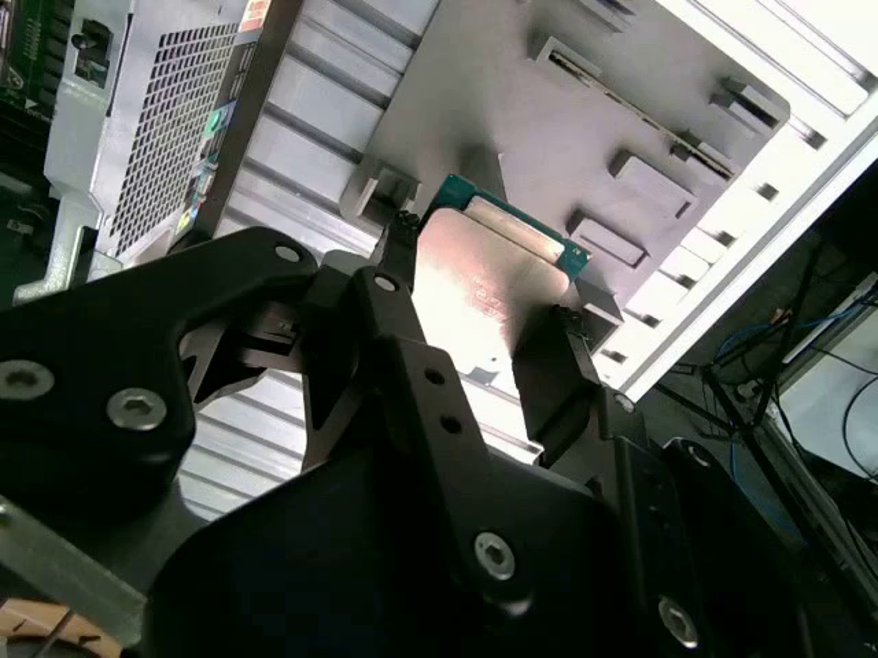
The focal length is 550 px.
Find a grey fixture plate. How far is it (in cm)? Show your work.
Location: (473, 88)
Opposite edges: (419, 48), (715, 199)
Apparent size = √((715 − 419)² + (199 − 48)²) = 332 px
Actual size ≈ 21.5 cm
Depth = focal length × actual size ÷ apparent size = 550 × 21.5 ÷ 332 = 35.6 cm
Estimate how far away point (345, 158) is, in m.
0.361
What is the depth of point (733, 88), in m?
0.312
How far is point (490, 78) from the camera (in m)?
0.327
